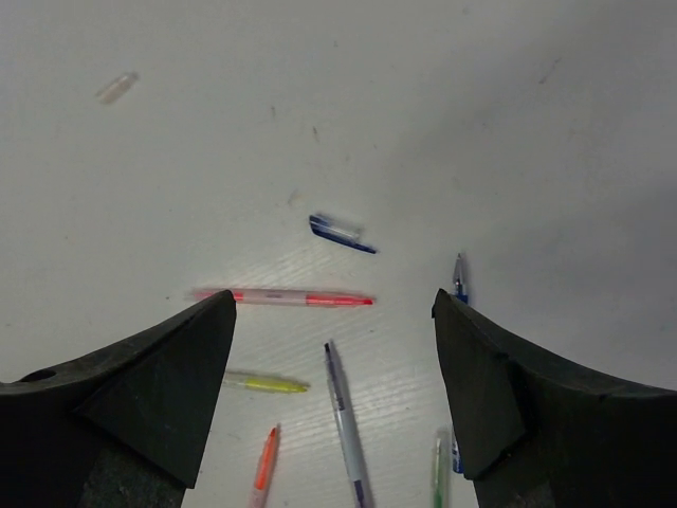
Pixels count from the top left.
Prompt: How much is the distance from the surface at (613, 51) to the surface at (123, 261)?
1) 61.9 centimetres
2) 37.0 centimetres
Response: 2

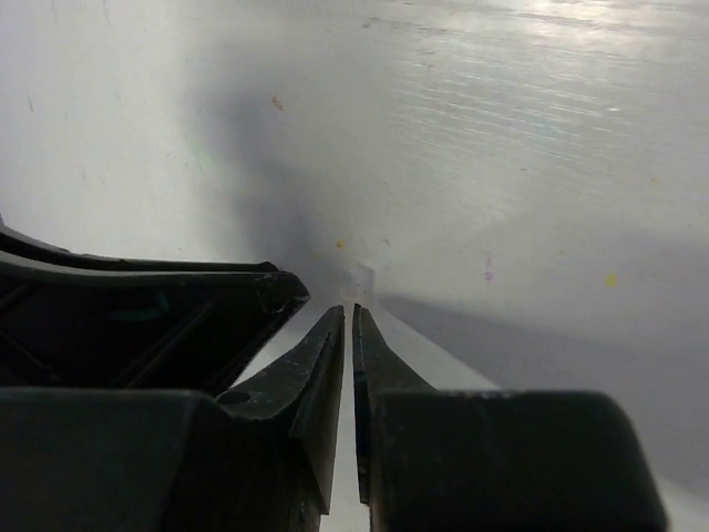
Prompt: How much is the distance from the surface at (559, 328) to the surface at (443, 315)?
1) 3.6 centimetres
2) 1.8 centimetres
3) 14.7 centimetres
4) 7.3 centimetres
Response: 1

